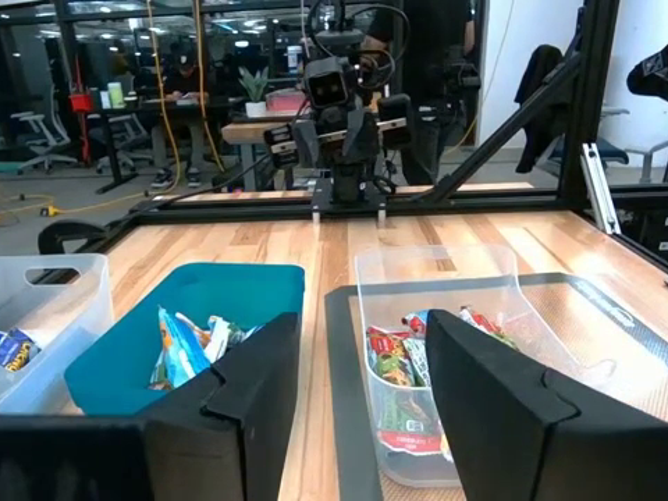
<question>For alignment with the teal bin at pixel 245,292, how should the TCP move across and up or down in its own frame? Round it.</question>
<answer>3 inches left, then 5 inches down</answer>
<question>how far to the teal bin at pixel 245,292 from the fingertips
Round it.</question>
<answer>~13 inches</answer>
